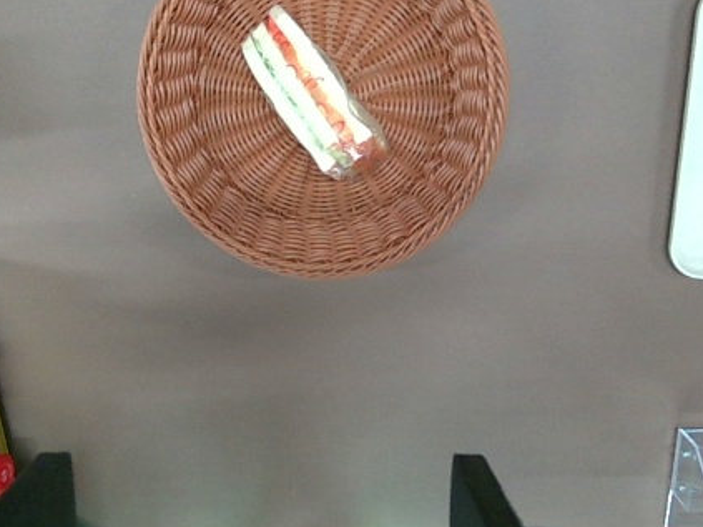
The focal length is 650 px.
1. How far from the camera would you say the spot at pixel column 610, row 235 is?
~61 cm
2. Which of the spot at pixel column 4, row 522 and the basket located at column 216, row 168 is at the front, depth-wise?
The spot at pixel column 4, row 522
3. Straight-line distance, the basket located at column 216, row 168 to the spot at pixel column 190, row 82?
~8 cm
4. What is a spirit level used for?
It is used to check whether a surface is perfectly horizontal or vertical.
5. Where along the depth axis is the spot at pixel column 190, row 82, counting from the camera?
~54 cm
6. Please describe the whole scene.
The camera looks down at a plain grey surface with a round reddish-brown wicker basket near the top, holding a wrapped sandwich. Part of a white object with a rounded corner is at the right edge, a clear plastic-looking item is at the lower right, and something red and yellow peeks in at the lower left. Two dark gripper fingers show along the bottom edge.
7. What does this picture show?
A wrapped sandwich lies in a round woven basket on a grey surface, with a few other objects partly visible at the edges.
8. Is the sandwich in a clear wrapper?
Yes, it is.
